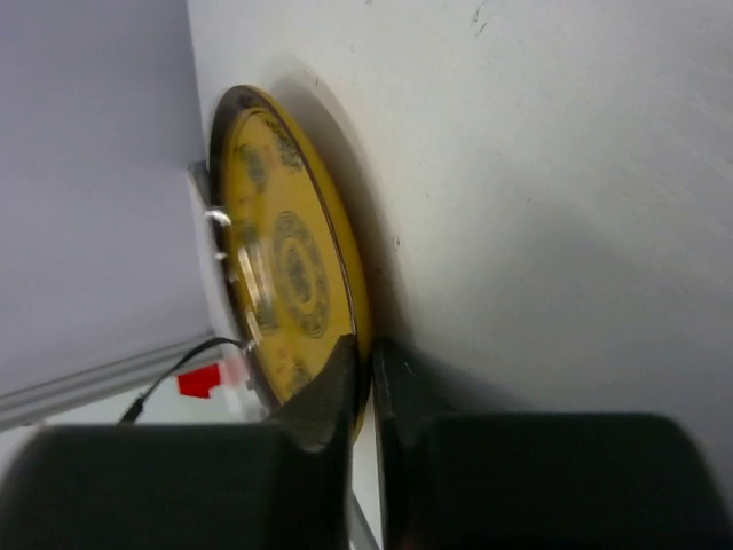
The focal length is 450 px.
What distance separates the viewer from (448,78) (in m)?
0.084

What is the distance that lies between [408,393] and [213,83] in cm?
25.5

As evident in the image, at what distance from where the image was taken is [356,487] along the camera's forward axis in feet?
0.701

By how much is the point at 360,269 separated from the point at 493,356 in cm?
5.1

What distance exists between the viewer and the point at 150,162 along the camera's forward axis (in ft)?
1.328

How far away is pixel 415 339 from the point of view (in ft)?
0.407

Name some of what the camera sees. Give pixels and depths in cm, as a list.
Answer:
- mustard plate (286,275): 20.3 cm

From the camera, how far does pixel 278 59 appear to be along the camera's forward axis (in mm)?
162

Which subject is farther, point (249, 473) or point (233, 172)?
point (233, 172)

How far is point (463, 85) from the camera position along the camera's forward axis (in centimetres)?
8.1

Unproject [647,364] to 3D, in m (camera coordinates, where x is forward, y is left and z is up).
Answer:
(0.064, -0.039, -0.012)

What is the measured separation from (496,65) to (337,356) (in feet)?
0.262

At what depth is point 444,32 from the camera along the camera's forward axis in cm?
8.2

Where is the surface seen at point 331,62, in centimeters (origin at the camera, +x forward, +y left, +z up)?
(12.6, 1.1, 6.1)

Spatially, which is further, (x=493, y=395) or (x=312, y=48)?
(x=312, y=48)

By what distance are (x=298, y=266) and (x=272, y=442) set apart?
0.155m

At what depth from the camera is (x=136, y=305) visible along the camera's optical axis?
21.63 inches

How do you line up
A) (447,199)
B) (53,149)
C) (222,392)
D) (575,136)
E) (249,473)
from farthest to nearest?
(222,392)
(53,149)
(447,199)
(575,136)
(249,473)
